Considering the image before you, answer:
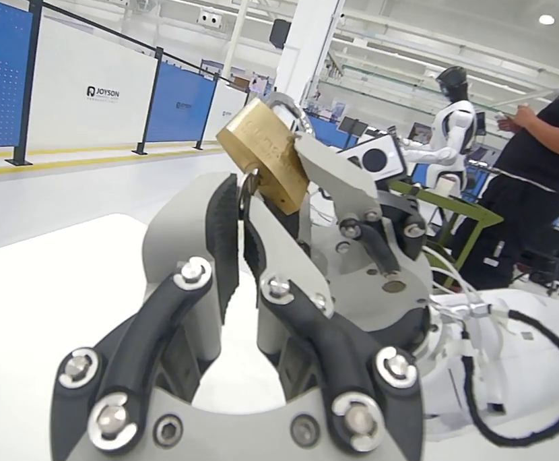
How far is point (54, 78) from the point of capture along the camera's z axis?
82.37 inches

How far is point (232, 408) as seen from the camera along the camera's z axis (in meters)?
0.395

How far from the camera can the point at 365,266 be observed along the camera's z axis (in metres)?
0.190

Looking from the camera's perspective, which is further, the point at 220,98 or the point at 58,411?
the point at 220,98

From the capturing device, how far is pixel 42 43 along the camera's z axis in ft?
6.221

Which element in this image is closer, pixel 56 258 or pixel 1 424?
pixel 1 424

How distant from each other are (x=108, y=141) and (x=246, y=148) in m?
3.321

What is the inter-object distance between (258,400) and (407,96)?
7.953 meters

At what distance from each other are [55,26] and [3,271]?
2.401 meters

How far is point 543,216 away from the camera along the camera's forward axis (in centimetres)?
174.9

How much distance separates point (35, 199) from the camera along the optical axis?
5.691ft

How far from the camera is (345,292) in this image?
19.9 centimetres

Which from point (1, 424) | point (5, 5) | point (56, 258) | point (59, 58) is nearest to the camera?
point (1, 424)

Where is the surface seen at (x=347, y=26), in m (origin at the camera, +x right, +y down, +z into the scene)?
(1.515, -4.442, 6.777)

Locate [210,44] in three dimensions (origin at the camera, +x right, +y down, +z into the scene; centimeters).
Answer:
(-150.1, -408.1, 663.8)

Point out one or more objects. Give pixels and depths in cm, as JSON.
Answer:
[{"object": "small metal key", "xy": [248, 185], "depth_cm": 15.9}, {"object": "lock", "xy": [265, 155], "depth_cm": 15.5}]

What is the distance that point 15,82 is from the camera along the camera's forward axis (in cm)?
182.3

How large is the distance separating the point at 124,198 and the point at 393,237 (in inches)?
93.07
